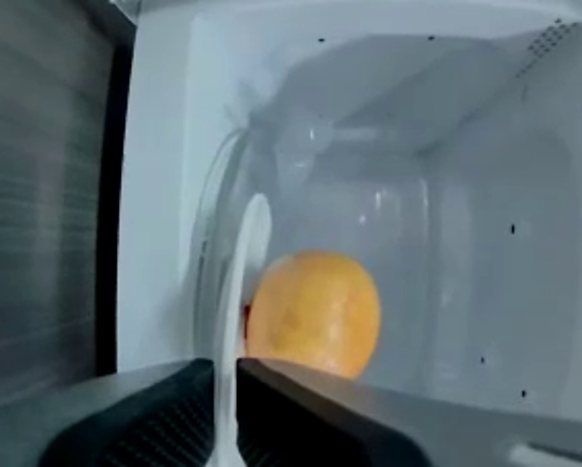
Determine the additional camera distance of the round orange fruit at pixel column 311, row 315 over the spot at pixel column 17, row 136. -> 4.8 cm
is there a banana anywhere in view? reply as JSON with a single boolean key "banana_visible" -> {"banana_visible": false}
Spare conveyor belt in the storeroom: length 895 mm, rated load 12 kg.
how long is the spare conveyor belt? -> 895 mm
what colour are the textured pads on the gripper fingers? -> The gripper pads are black.
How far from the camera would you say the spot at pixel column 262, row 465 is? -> 9.2 cm
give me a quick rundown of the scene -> A gripper at the bottom of the frame has a long, thin white item between its black pads. Beyond it is a white basin-like container with a round orange fruit inside. A grey, streaky surface runs along the left edge.
